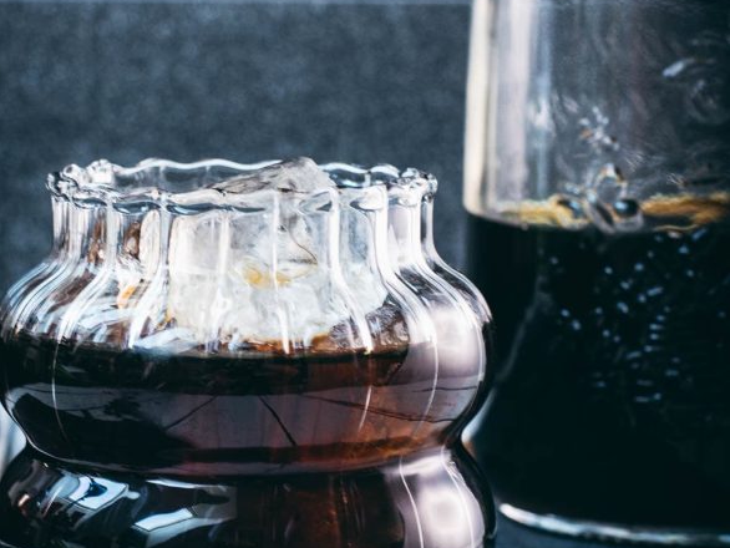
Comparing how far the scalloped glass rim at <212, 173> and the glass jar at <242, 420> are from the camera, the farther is the scalloped glass rim.
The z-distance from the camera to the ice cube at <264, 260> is 17.6 inches.
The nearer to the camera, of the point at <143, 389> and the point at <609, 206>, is the point at <143, 389>.
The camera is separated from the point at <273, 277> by 17.6 inches.
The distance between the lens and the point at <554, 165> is 21.4 inches.
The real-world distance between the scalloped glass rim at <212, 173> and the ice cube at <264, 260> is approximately 2.8 inches.
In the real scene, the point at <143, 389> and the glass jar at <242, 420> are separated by 0.7 inches, point to point.
